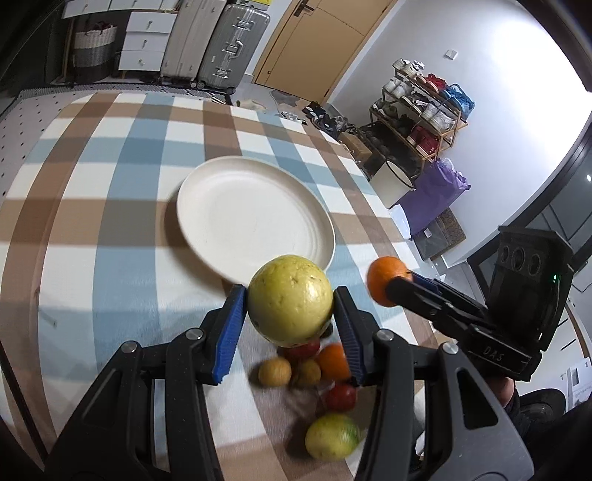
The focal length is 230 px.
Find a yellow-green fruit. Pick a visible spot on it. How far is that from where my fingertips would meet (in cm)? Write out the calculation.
Where the fingertips would meet: pixel (289, 291), depth ≈ 13.1 cm
Yellow-green fruit: pixel (289, 300), depth ≈ 10.3 cm
Ahead = object depth - fingertip depth = 10.3 - 13.1 = -2.8 cm
Right of the fingertips ≈ 0.0 cm
Down from the fingertips ≈ -0.3 cm
Total distance = √(ahead² + right² + down²) = √((-2.8)² + 0.0² + (-0.3)²) = 2.8 cm
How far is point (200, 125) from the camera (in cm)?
35.8
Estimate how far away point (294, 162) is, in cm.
42.0
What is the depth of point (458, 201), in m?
1.25
